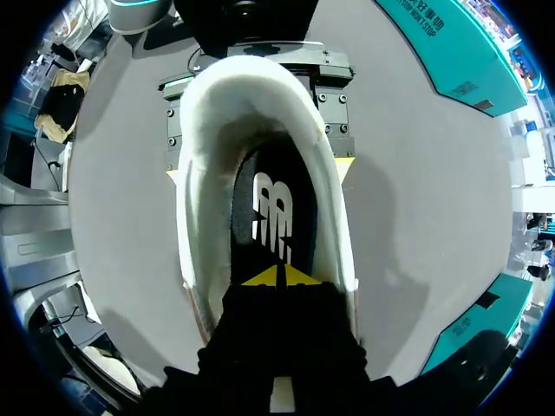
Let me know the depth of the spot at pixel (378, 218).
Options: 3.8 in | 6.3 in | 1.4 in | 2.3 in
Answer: 6.3 in
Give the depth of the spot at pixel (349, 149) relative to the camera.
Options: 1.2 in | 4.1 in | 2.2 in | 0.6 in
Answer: 4.1 in
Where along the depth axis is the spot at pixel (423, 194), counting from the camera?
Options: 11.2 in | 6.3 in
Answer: 6.3 in
